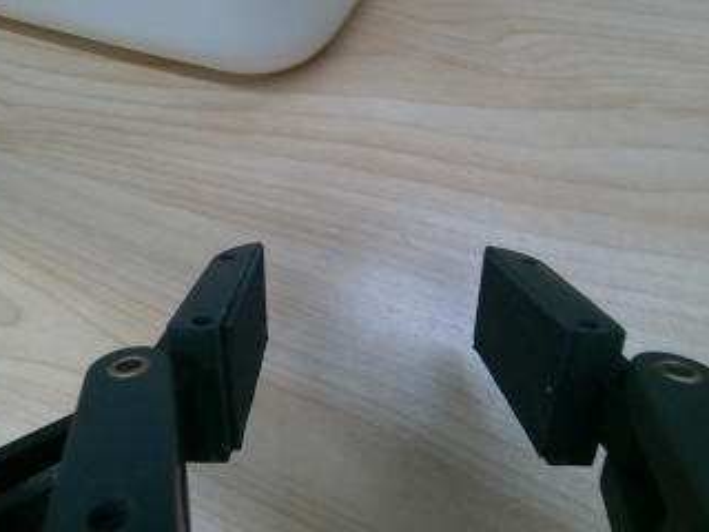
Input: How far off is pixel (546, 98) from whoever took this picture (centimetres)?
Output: Maybe 16.3 cm.
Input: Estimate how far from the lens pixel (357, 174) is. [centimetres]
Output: Somewhere near 14.9 cm.
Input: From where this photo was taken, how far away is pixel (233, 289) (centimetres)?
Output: I'd estimate 8.5 cm.
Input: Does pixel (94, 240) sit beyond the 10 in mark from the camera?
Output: no
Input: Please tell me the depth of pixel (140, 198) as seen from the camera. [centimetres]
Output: 14.7 cm.
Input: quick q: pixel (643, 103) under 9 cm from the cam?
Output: no
